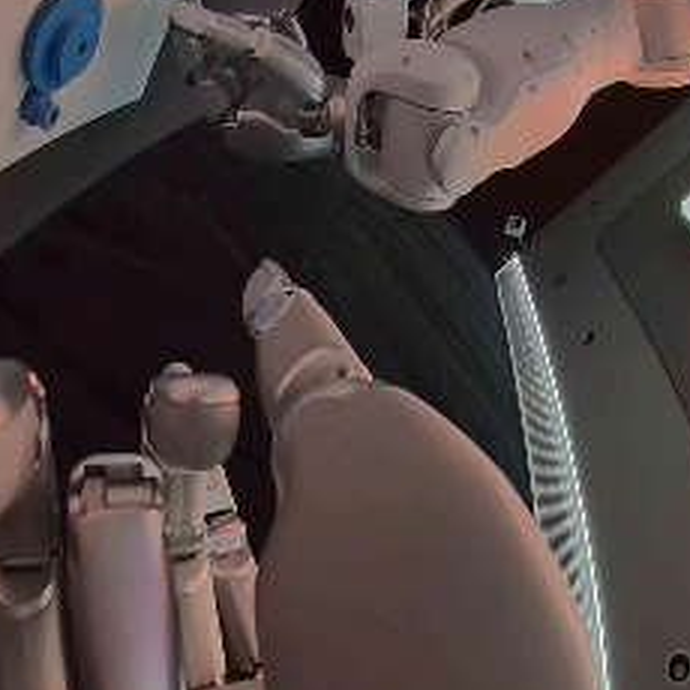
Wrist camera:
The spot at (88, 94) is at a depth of 10 in.
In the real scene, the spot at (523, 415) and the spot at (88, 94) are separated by 92 in, point to point.
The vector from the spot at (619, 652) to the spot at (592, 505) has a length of 21 in.
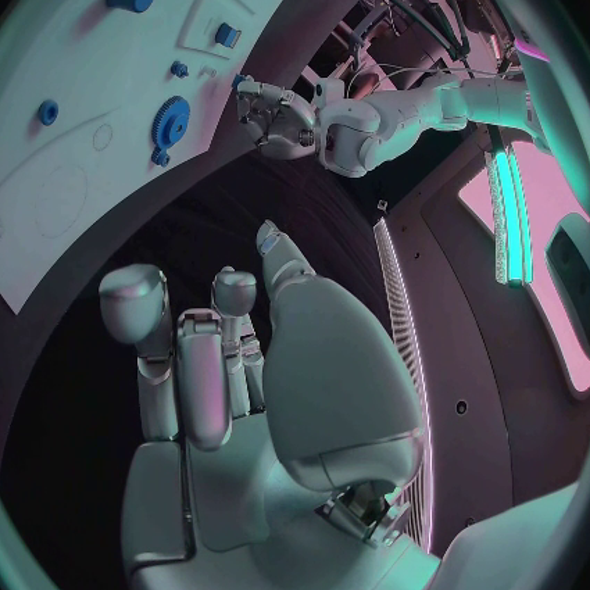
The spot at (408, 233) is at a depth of 91 in.
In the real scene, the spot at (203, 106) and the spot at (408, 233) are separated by 108 in, point to point.
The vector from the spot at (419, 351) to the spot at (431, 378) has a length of 9 in.
